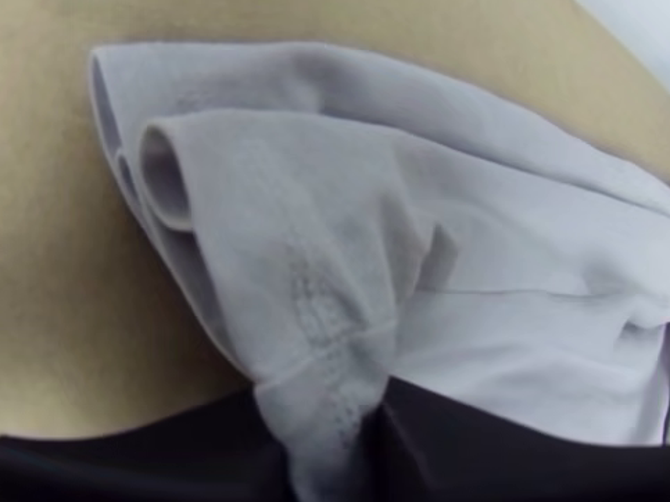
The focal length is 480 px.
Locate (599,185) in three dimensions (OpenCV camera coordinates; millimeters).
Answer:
(136, -34, 219)

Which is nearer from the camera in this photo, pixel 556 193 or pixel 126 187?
pixel 126 187

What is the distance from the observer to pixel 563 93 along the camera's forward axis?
0.783ft

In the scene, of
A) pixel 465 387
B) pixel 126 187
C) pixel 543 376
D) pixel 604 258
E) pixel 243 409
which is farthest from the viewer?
pixel 604 258

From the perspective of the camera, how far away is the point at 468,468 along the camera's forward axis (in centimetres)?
4.9

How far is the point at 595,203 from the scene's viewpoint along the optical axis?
0.20 metres

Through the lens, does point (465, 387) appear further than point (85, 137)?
Yes

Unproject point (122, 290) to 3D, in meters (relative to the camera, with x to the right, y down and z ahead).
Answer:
(-0.044, 0.008, 0.094)

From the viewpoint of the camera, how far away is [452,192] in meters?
0.15

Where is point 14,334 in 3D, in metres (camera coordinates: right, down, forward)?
(-0.062, 0.016, 0.077)

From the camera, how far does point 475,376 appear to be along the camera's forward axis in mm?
150

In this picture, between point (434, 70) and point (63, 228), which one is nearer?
point (63, 228)

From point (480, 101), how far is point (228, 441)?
0.482 feet

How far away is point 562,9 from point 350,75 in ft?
0.78

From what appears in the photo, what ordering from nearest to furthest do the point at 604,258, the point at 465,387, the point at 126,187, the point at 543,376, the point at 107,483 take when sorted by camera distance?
the point at 107,483 < the point at 126,187 < the point at 465,387 < the point at 543,376 < the point at 604,258

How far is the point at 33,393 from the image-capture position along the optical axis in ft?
0.26

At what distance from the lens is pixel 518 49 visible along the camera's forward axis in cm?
21.3

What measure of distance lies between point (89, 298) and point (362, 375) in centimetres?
5.7

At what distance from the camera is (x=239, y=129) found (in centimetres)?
10.4

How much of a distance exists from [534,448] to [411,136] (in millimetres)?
106

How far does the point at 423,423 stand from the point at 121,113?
89 mm

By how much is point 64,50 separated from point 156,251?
5.2cm

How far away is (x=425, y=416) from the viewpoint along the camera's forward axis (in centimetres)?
7.1
